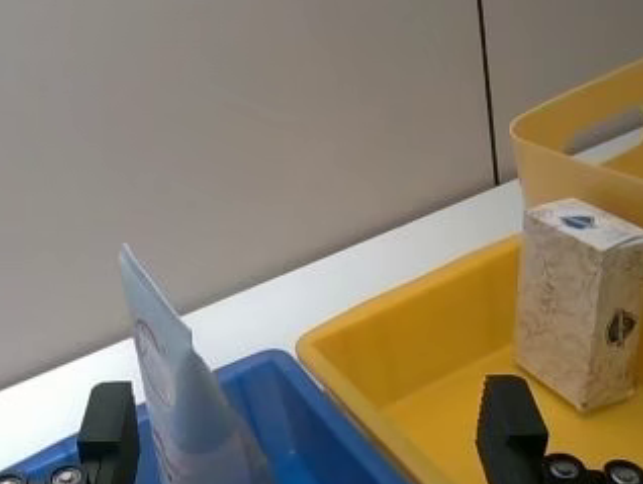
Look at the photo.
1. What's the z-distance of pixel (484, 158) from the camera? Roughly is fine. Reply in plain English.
It's about 71 cm away.
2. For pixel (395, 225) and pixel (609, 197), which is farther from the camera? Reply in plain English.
Pixel (395, 225) is more distant.
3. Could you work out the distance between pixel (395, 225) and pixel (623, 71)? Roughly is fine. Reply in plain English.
approx 21 cm
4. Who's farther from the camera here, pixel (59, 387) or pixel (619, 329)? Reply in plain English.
Pixel (59, 387) is more distant.
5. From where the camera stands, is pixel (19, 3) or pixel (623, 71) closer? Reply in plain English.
I'd say pixel (19, 3).
